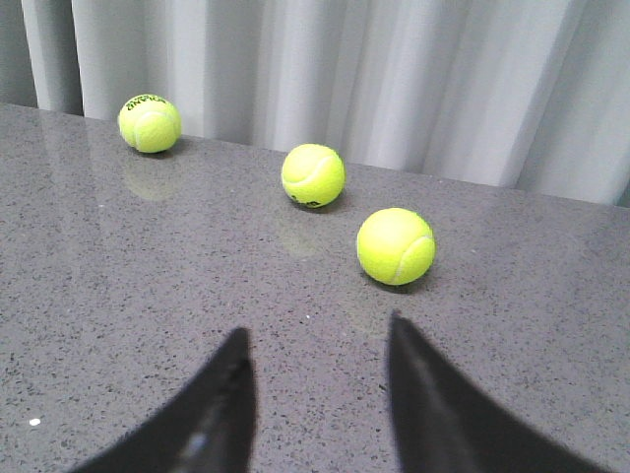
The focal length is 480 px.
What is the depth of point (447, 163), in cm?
67.0
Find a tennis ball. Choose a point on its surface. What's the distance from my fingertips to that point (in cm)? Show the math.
Where the fingertips would meet: pixel (324, 358), depth ~ 11.7 cm
Tennis ball: pixel (150, 120), depth ~ 54.3 cm
Ahead = object depth - fingertip depth = 54.3 - 11.7 = 42.6 cm
Right of the fingertips ~ -18.3 cm
Down from the fingertips ~ -14.8 cm
Total distance = sqrt(ahead**2 + right**2 + down**2) = sqrt(42.6**2 + (-18.3)**2 + (-14.8)**2) = 48.7 cm
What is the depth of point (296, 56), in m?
0.582
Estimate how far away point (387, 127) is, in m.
0.624
